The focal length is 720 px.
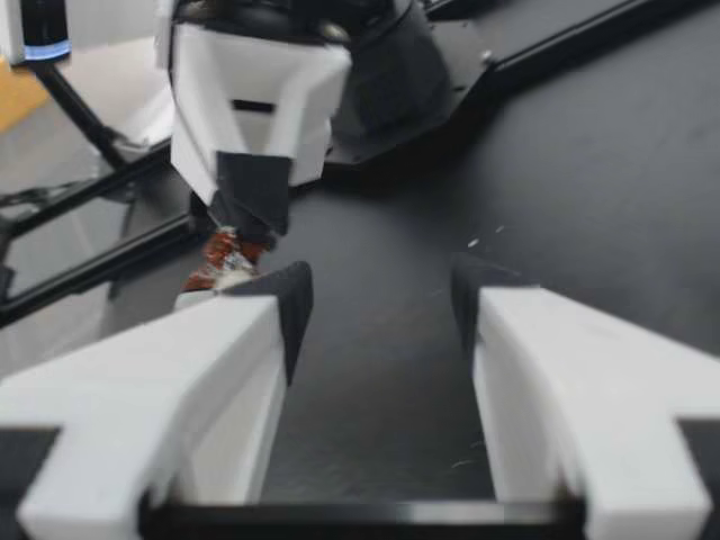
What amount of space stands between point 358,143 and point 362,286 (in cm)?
15.3

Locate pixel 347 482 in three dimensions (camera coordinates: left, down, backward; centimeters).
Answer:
(0.5, 11.5, -40.8)

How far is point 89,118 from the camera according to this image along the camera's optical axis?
81.9 cm

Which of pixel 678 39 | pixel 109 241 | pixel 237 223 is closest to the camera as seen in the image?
pixel 237 223

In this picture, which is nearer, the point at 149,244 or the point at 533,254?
the point at 533,254

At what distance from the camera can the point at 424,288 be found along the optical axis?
19.29 inches

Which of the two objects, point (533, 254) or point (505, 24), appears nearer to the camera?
point (533, 254)

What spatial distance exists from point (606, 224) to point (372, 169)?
8.77 inches

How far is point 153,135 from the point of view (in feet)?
2.827

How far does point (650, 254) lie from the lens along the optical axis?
42.3 cm

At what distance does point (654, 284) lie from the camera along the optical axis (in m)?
0.407

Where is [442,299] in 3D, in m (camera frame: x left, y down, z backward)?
(-0.057, 0.013, -0.476)

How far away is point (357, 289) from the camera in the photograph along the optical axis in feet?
1.707

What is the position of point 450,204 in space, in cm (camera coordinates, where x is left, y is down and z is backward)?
(-7.0, -5.7, -53.8)

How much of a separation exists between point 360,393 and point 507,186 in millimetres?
191

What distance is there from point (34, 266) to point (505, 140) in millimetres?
545

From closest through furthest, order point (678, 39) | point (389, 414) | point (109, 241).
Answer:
point (389, 414) < point (678, 39) < point (109, 241)

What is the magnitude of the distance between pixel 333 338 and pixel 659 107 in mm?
284

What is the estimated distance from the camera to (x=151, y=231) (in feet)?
2.266

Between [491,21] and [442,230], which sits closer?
[442,230]

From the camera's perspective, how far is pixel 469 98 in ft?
1.957

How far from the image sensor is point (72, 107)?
79.7 cm

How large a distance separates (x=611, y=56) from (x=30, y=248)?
66.2cm
